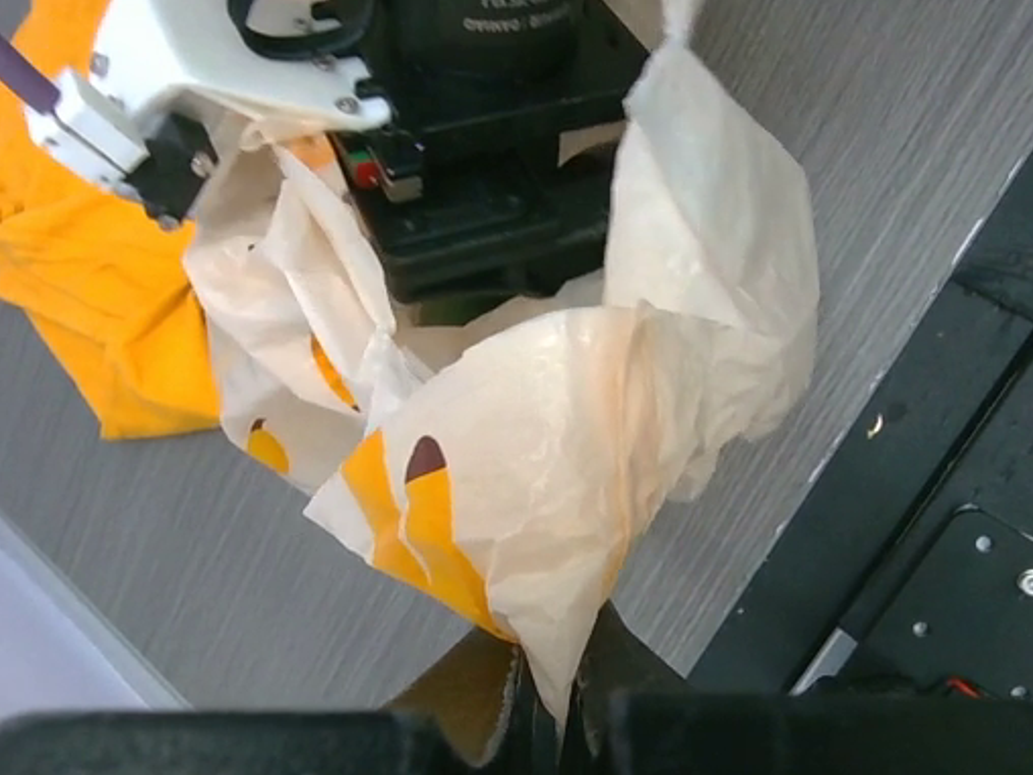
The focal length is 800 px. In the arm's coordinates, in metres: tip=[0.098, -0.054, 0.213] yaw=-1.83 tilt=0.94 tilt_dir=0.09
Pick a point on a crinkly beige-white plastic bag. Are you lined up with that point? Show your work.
Crinkly beige-white plastic bag: pixel (611, 391)
Spot straight below the gripper: (759, 512)
Gap right in the image ≈ 0.025 m (measured in the arm's xy plane; from this camera angle, the point appears left of the landing spot)
Gap up in the image ≈ 0.030 m
Image right, in the arm's axes = (cos(yaw), sin(yaw)) = (cos(-1.83), sin(-1.83)) = (-0.256, -0.967)
Image up, in the arm's axes = (-sin(yaw), cos(yaw)) = (0.967, -0.256)
Move = gap right * image right + gap up * image up = 0.025 * (-0.256, -0.967) + 0.030 * (0.967, -0.256) = (0.023, -0.032) m
New position = tip + move = (0.098, -0.054) + (0.023, -0.032) = (0.121, -0.086) m
Length of the move = sqrt(0.023^2 + (-0.032)^2) = 0.039 m
Lined up (within 0.02 m)? 0.039 >= 0.02, so no
